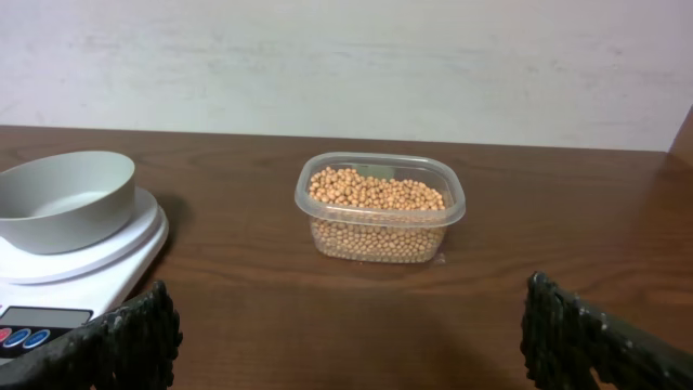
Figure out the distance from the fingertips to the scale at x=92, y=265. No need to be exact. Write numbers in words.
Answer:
Twenty-nine centimetres
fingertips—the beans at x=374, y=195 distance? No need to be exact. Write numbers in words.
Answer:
Twenty-seven centimetres
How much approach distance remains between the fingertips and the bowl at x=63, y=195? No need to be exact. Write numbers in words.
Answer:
Twenty-four centimetres
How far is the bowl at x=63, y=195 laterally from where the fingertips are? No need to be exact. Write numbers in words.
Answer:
Twenty-eight centimetres left
